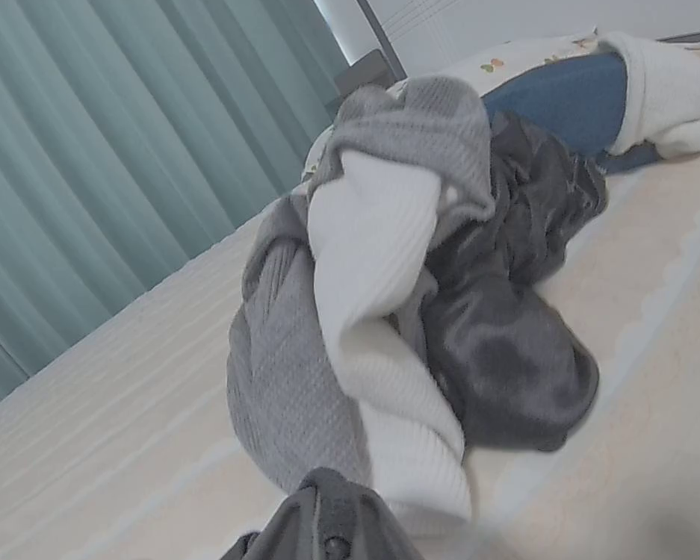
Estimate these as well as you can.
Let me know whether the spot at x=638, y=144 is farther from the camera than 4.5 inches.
Yes
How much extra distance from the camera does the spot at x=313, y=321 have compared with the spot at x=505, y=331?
1.0 inches
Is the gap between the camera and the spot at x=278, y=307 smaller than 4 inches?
No
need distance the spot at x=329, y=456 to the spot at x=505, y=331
3.3 inches
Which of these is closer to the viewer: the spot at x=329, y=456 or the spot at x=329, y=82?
The spot at x=329, y=456
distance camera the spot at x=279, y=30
51.1 inches
